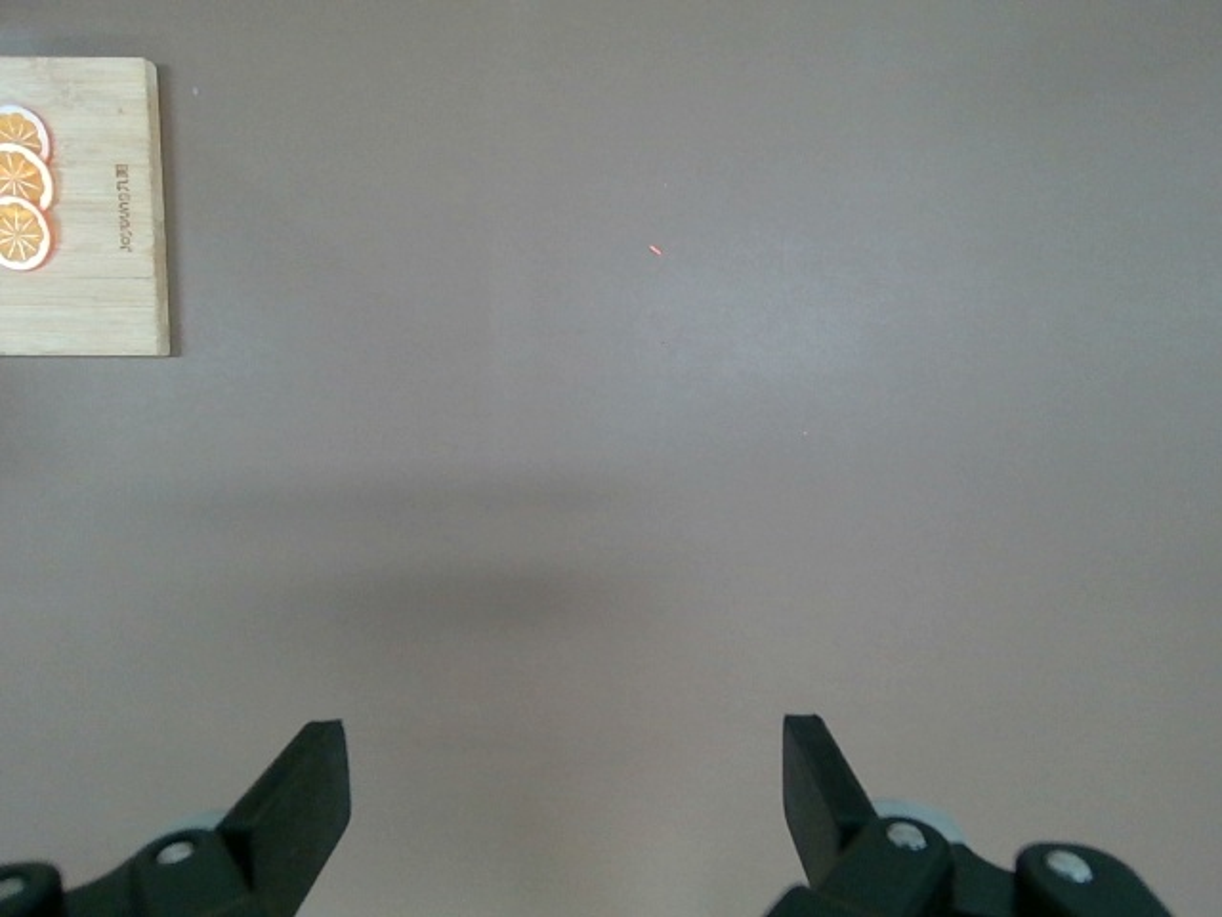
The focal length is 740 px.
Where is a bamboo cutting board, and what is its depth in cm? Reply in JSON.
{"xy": [83, 247], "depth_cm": 60.1}
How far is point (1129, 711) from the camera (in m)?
0.630
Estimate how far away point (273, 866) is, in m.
0.119
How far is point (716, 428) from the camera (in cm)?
61.8
